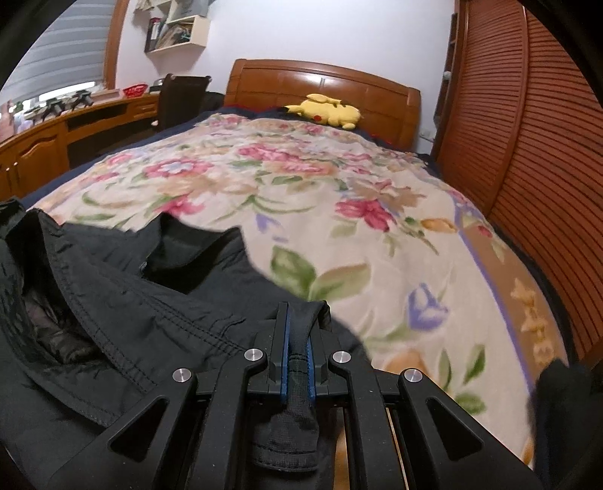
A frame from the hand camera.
Prompt: Determine whether the spot at pixel (442, 175) is located at a distance greater than 250 centimetres from the camera.
Response: no

Prompt: Which one's nearer, the spot at pixel (466, 239) or the spot at pixel (211, 392)? Tell me briefly.
Response: The spot at pixel (211, 392) is closer.

Prompt: The spot at pixel (466, 239) is how far from the spot at pixel (320, 122)? Tell me briefly.
Response: 121.6 centimetres or so.

Prompt: Tell me how far into the scene the spot at pixel (455, 233) sits, measured from the camera. Tell me briefly.
Response: It's roughly 42.0 centimetres from the lens.

Prompt: Please estimate how far the spot at pixel (269, 157) lies from the spot at pixel (211, 392). Tell me briefly.
Response: Around 79.2 centimetres.

Prompt: Say the depth of the spot at pixel (304, 180). Tell me briefly.
Response: That's 58.3 centimetres.

Prompt: How far is it from the spot at pixel (455, 233) over to the spot at pixel (304, 180)? Tell me briefly.
Response: Straight line: 39.3 centimetres.

